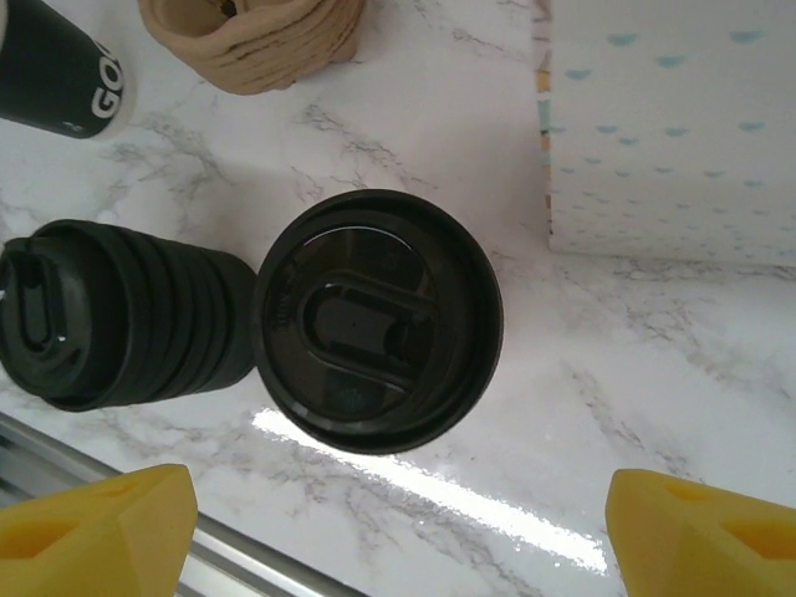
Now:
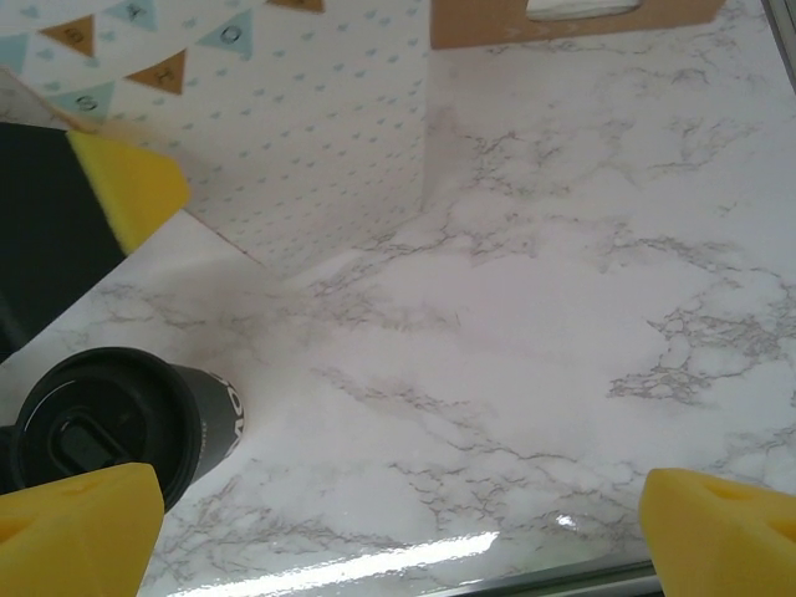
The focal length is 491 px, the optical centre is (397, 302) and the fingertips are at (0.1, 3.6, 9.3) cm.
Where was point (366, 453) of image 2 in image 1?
[578, 497]
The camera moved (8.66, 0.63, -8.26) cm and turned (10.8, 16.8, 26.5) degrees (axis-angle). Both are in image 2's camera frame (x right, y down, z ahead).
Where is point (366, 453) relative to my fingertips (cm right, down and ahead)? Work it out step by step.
In image 1: (578, 497)
Lens distortion: small
Corrected for the turn = (578, 497) rotated by (-10.8, -16.8, -26.5) degrees = (525, 516)
Parallax in x = 525 - 366 = 159 px
Pixels from centre = 525 - 397 = 128 px
Depth = (focal length * move right - pixels from centre * move ahead) / parallax = (491 * 8.66 - 128 * (-8.26)) / 159 = (4252.06 - (-1057.28)) / 159 = 5309.34 / 159 = 33.4 cm
Right of the camera = (x - centre x) * depth / focal length = (366 - 397) * 33.4 / 491 = -2.1 cm
Down from the camera = (y - centre y) * depth / focal length = (453 - 302) * 33.4 / 491 = 10.3 cm
Offset = (right, down, depth) - fingertips = (-2.1, 10.3, 33.4) - (0.1, 3.6, 9.3) = (-2.2, 6.7, 24.1) cm
If I closed now, would that point be between the fingertips? no
